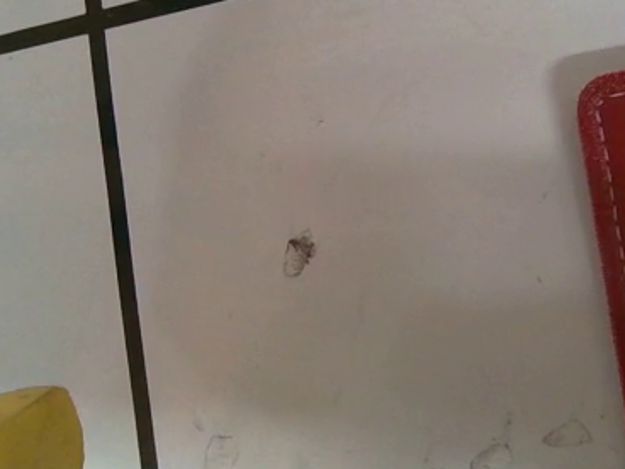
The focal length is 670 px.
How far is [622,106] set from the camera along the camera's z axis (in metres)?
0.090

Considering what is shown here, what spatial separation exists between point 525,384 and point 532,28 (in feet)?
0.185

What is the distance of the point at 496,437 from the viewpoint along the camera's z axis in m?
0.109

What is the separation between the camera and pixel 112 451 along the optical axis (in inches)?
5.54

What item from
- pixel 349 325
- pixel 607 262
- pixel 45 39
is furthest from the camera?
pixel 45 39

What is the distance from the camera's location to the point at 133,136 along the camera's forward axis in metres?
0.132

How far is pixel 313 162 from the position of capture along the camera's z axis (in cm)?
11.7

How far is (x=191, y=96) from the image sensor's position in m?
0.126

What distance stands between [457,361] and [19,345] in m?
0.092

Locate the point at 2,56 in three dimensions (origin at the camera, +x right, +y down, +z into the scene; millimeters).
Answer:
(-63, -37, 143)

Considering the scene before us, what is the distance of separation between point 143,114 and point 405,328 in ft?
0.208

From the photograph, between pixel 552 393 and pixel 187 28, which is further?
pixel 187 28

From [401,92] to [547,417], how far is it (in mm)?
57

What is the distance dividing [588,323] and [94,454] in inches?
3.91

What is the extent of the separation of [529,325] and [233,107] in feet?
0.209

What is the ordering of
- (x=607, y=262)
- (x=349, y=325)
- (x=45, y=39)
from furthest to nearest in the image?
1. (x=45, y=39)
2. (x=349, y=325)
3. (x=607, y=262)

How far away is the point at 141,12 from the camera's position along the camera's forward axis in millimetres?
129

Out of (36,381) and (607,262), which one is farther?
(36,381)

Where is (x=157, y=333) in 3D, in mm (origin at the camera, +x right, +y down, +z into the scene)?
(-29, 18, 134)

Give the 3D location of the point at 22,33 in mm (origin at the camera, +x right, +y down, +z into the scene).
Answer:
(-58, -41, 140)

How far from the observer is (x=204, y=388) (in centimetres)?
13.1

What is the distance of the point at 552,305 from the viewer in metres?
0.103

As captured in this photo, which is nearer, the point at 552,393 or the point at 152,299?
the point at 552,393
